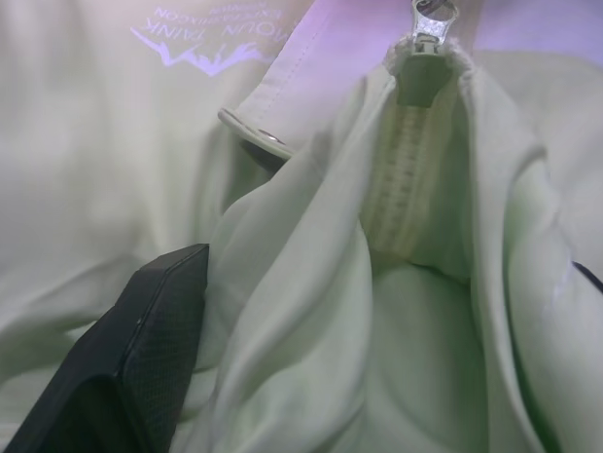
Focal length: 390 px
1. Pixel 272,203 is how far from the camera, in cm? Number only.
8.4
2. Pixel 77,314 is how far from the camera, in cm? Number only.
8.0
3. Pixel 290,176 is how far from the camera, in cm? Number only.
8.3
4. Pixel 275,395 is how far from the camera, in cm? Number only.
6.2
5. Pixel 531,215 is how far from the camera, in cm? Number only.
6.4
6. Pixel 279,226 is how far from the camera, in cm? Number only.
8.3
